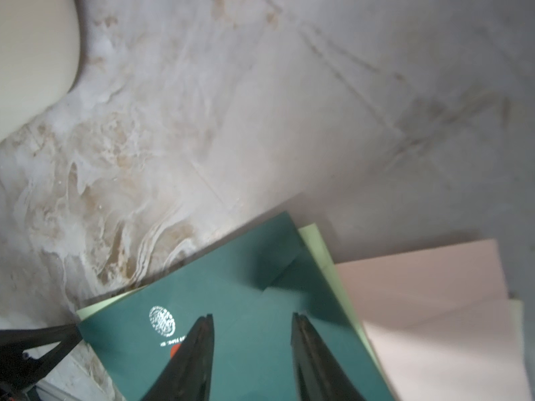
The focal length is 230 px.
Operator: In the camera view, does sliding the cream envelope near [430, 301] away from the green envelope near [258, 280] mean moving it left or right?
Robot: Right
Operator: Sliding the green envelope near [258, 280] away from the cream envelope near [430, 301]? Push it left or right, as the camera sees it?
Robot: Left
